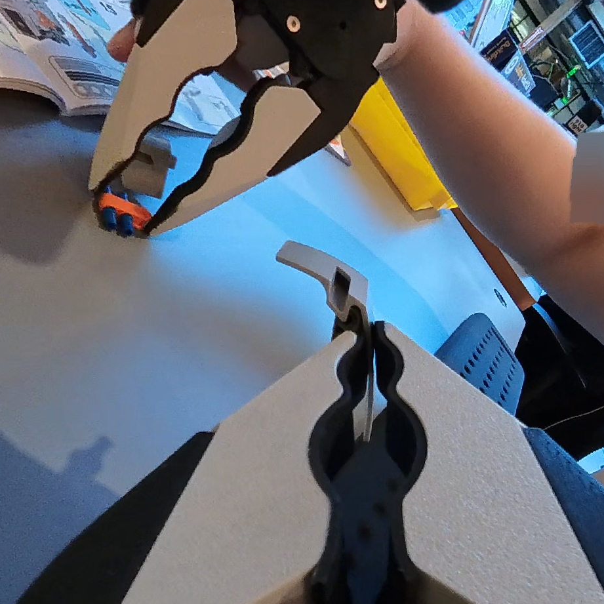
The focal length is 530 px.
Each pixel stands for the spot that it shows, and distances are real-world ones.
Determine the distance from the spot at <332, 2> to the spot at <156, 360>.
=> Roughly 17.3 centimeters
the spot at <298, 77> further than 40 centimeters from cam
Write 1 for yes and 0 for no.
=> 0
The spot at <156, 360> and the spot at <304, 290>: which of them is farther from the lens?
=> The spot at <304, 290>
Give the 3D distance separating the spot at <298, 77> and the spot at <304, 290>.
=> Roughly 13.8 centimeters
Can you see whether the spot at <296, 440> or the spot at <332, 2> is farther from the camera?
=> The spot at <332, 2>
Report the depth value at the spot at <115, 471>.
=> Roughly 18.8 centimeters
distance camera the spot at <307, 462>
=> Roughly 8.6 centimeters
